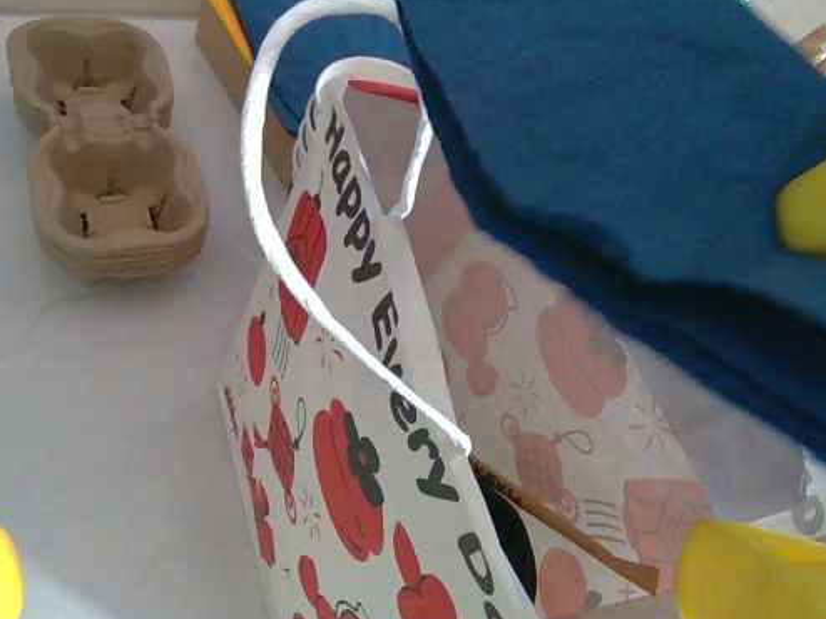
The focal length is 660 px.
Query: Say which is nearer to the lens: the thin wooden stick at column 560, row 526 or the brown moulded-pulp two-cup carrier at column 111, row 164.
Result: The thin wooden stick is nearer.
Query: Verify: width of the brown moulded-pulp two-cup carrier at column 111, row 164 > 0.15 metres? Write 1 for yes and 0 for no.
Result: 0
